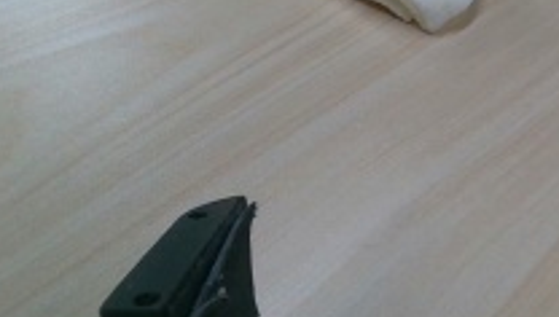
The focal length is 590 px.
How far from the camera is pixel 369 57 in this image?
214 millimetres

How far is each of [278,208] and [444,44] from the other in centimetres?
9.9

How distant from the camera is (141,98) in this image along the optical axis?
0.642 ft

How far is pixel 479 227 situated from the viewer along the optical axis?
0.171 metres

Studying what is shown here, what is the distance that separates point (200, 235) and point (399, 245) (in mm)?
93

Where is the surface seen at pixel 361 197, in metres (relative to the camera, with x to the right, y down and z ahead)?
(0.025, 0.012, 0.175)

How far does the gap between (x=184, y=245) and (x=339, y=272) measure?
0.276ft

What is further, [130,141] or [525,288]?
[130,141]

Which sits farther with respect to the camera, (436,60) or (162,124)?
(436,60)

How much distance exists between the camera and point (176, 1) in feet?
0.742

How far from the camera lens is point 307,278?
159mm

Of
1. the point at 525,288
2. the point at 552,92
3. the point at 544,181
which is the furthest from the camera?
the point at 552,92

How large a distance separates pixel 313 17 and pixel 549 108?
0.095 metres

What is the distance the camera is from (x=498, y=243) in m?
0.167

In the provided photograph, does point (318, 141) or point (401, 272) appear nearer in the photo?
point (401, 272)

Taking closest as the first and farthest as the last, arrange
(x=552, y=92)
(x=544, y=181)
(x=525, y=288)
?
(x=525, y=288), (x=544, y=181), (x=552, y=92)

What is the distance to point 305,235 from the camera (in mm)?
167

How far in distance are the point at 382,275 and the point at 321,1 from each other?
0.389ft

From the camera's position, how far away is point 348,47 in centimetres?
21.6

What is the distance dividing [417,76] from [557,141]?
5.5cm

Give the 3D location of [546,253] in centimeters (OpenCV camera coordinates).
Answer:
(8.1, 2.9, 16.6)

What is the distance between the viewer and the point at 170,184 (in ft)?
0.577

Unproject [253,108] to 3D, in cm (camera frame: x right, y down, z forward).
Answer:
(-0.7, -1.6, 19.5)
